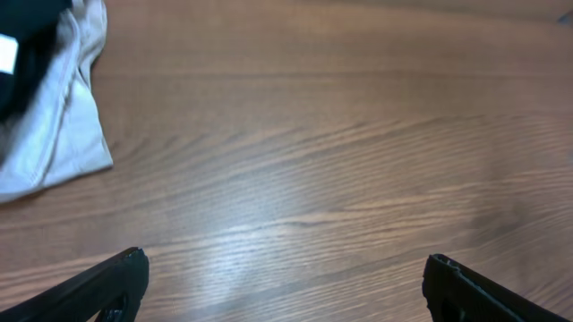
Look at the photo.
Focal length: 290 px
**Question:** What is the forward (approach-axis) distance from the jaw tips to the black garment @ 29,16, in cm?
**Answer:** 20.9

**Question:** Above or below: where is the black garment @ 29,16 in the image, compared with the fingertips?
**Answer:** above

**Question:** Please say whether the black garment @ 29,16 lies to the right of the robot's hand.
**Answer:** no

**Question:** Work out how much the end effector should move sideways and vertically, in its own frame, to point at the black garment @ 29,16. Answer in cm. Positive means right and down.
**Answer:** -22.5, -7.5

